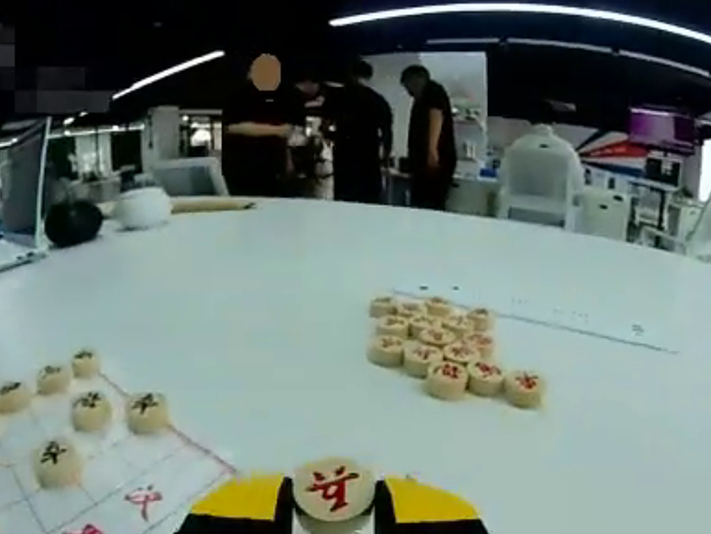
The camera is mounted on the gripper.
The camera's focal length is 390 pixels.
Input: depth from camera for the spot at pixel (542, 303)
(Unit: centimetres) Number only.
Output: 37.4
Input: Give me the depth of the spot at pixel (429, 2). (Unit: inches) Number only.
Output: 132.9
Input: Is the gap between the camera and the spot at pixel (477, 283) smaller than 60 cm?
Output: yes
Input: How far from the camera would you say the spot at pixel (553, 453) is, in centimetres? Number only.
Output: 16.9
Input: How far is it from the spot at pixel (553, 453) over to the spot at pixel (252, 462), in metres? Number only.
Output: 0.154
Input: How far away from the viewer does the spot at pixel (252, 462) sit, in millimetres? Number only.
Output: 165
